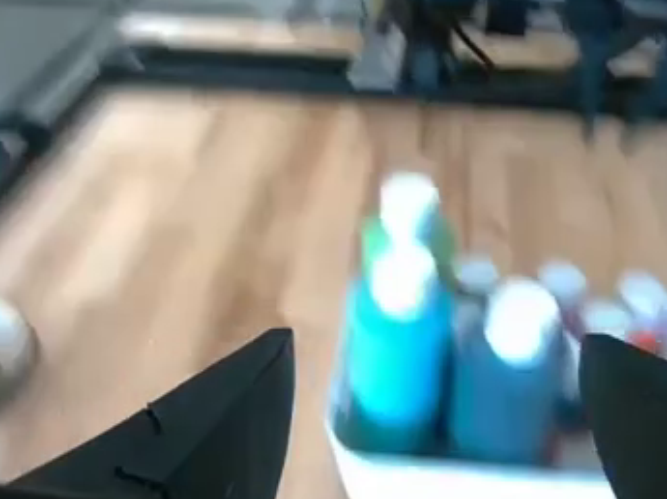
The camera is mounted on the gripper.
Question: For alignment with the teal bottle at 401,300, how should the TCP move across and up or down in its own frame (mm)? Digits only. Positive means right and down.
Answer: -3, +59

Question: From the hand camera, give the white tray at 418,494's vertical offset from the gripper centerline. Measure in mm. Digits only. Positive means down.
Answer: +171

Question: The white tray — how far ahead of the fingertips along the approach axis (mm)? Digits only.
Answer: 160

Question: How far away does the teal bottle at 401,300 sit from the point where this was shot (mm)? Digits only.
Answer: 272

